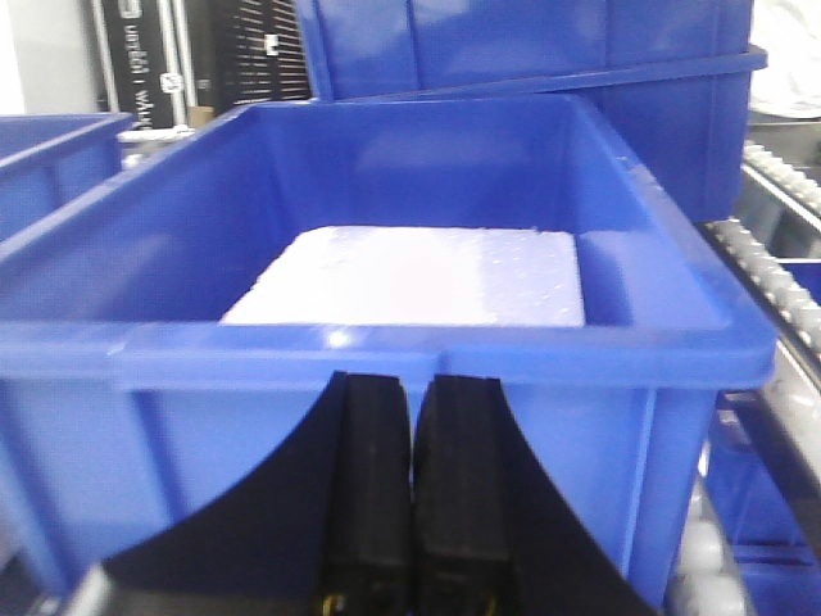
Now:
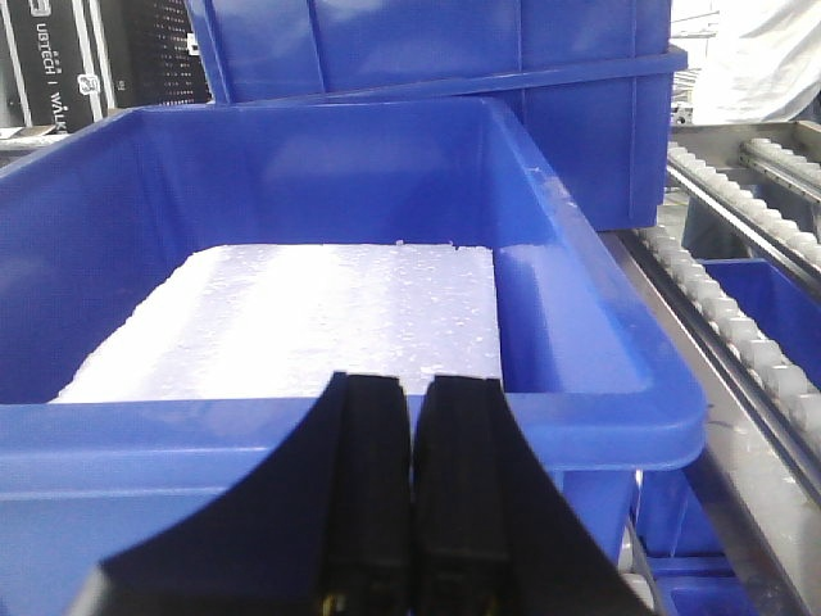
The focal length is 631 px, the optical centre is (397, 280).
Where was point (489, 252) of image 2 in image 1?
[571, 237]
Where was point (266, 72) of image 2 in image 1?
[364, 71]
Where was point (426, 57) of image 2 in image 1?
[513, 56]
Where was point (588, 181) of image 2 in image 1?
[664, 175]
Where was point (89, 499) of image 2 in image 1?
[299, 388]
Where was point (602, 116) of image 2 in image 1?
[681, 112]
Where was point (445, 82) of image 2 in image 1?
[530, 80]
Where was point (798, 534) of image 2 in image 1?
out of view
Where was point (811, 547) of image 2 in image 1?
out of view
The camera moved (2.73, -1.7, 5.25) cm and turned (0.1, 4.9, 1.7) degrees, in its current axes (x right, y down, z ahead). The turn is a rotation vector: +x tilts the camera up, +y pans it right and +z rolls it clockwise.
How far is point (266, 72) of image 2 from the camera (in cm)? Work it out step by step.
In image 1: (364, 71)
Lens distortion: small
Corrected for the turn = (364, 71) rotated by (-0.1, -4.9, -1.7) degrees = (303, 72)
Disparity in x = 303 - 266 = 37 px
Pixels from centre = 303 - 397 = -94 px
Depth = (focal length · move right - pixels from centre · move ahead) / disparity = (631 · 2.73 - (-94) · 5.25) / 37 = (1722.63 - (-493.5)) / 37 = 2216.13 / 37 = 59.9 cm
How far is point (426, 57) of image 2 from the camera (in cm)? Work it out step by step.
In image 1: (513, 56)
Lens distortion: small
Corrected for the turn = (513, 56) rotated by (-0.1, -4.9, -1.7) degrees = (451, 57)
Disparity in x = 451 - 426 = 25 px
Pixels from centre = 451 - 397 = 54 px
Depth = (focal length · move right - pixels from centre · move ahead) / disparity = (631 · 2.73 - 54 · 5.25) / 25 = (1722.63 - 283.5) / 25 = 1439.13 / 25 = 57.6 cm
